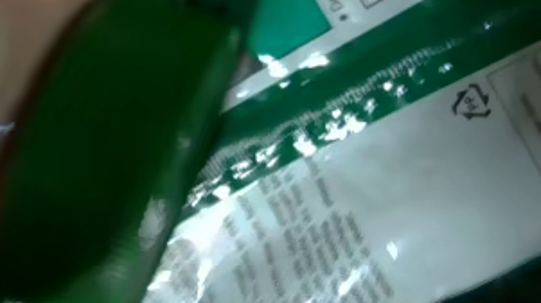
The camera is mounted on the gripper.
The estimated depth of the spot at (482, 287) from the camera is 14.3 centimetres.
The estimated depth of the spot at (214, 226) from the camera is 15.3 centimetres.
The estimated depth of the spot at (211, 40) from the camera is 9.5 centimetres.
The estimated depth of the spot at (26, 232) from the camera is 8.7 centimetres.
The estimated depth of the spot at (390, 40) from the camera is 13.2 centimetres.
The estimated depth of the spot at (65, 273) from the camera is 9.0 centimetres.
